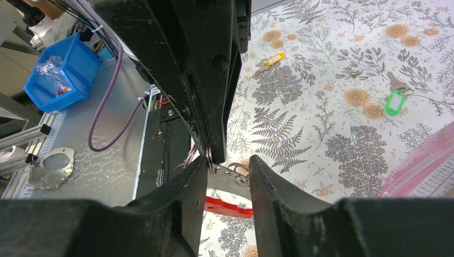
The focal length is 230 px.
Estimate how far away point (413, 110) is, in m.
0.370
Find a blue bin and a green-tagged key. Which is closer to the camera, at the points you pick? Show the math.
Blue bin: pixel (64, 69), depth ≈ 68.3 cm
Green-tagged key: pixel (395, 101), depth ≈ 38.3 cm
Comparison: 38.3 < 68.3
Closer to the camera: green-tagged key
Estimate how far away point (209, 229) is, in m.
0.385
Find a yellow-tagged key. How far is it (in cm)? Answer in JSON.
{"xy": [273, 59], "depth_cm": 54.2}
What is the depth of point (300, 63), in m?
0.508
